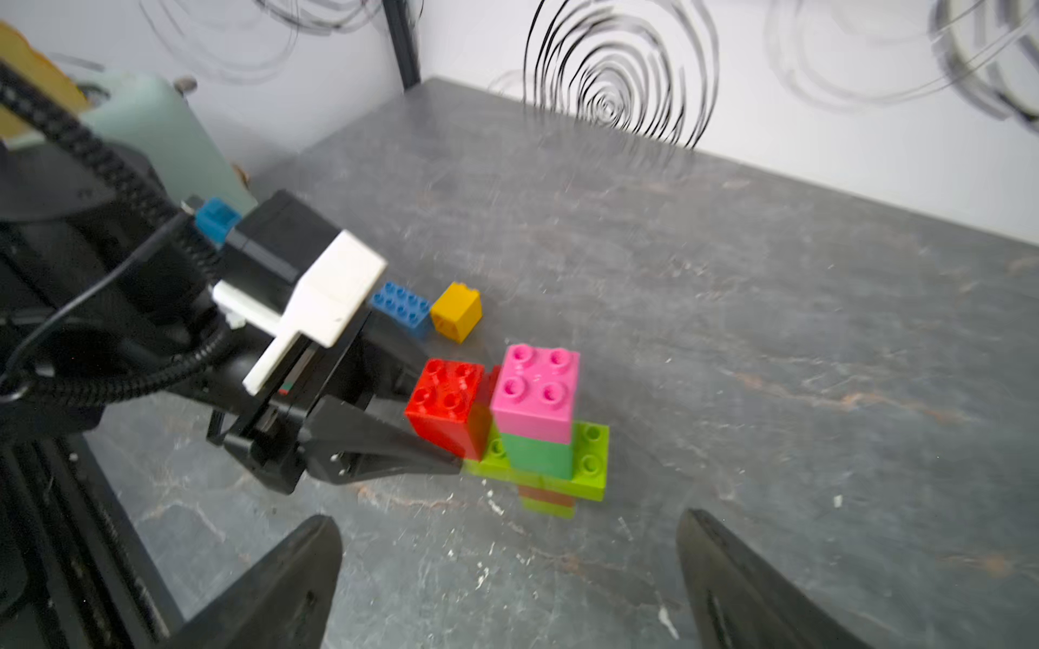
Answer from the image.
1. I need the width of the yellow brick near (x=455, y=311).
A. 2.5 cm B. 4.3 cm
B
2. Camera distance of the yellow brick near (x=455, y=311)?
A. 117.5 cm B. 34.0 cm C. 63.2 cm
B
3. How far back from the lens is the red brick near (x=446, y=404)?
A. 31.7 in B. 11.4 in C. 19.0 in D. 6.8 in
D
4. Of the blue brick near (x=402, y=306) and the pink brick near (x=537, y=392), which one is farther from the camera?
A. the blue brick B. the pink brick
A
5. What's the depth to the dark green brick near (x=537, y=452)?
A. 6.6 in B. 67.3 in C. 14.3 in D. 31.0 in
A
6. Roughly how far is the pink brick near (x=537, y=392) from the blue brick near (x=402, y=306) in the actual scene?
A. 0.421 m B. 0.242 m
B
